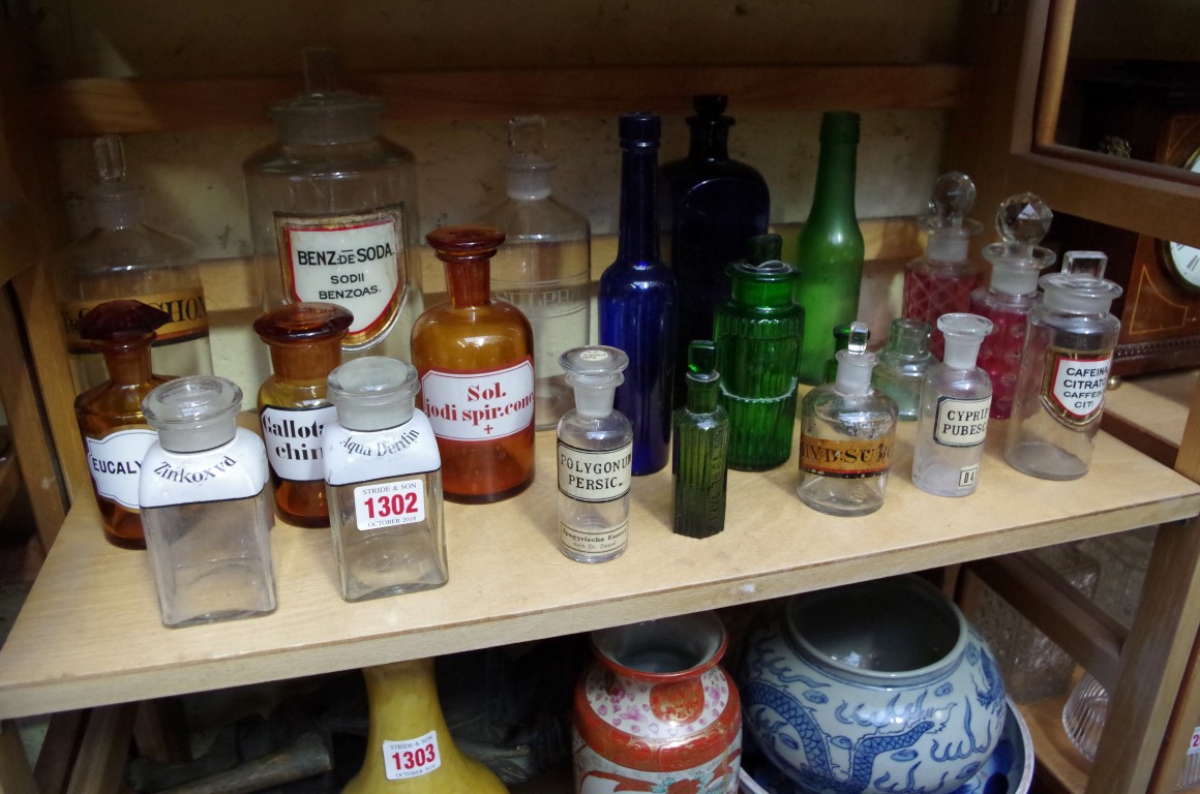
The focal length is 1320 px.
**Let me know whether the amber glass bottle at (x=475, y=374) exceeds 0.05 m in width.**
yes

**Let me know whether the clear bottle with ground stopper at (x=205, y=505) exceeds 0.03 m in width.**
yes

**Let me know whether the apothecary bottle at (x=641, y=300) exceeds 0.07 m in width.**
no

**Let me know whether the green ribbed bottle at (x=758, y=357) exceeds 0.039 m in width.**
yes

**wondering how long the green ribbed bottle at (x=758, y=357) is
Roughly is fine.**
about 15 cm

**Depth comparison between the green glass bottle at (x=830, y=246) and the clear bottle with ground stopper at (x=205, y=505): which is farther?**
the green glass bottle

